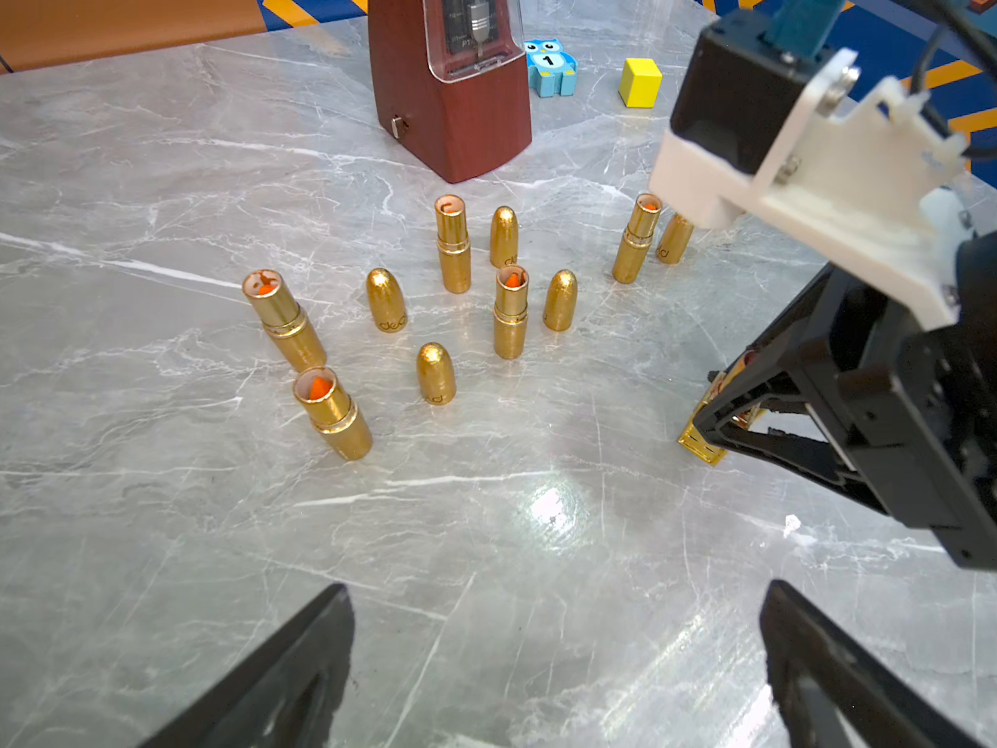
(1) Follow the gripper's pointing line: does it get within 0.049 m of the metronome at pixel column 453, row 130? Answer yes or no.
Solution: no
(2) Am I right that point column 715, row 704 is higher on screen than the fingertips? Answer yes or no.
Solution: no
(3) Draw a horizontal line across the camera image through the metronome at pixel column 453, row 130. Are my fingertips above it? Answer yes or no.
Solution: no
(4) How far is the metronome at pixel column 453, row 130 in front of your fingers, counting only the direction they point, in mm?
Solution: around 276 mm
